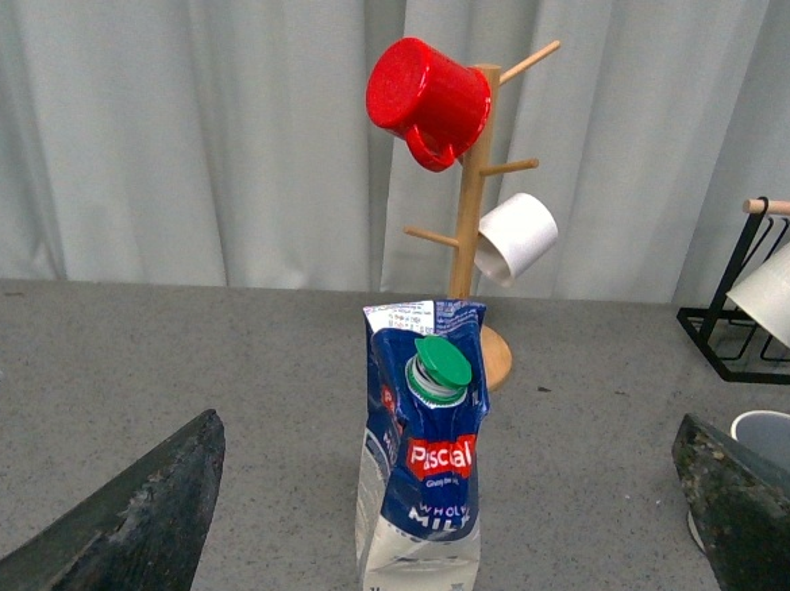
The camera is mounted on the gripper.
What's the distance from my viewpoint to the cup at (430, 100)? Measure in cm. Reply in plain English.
38.1 centimetres.
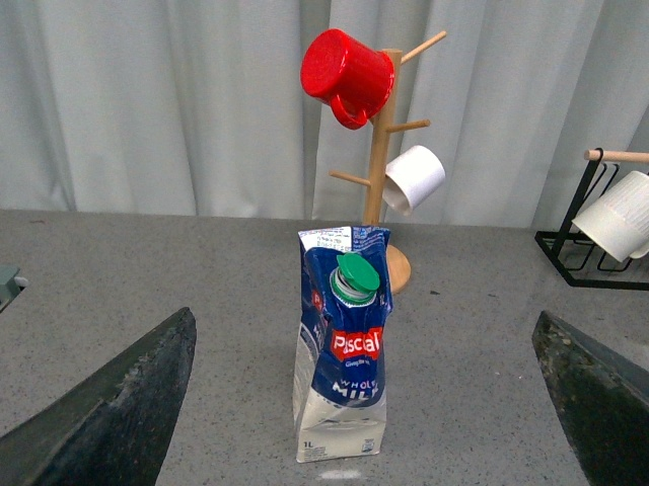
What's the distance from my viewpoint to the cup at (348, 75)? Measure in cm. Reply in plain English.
38.0 centimetres.
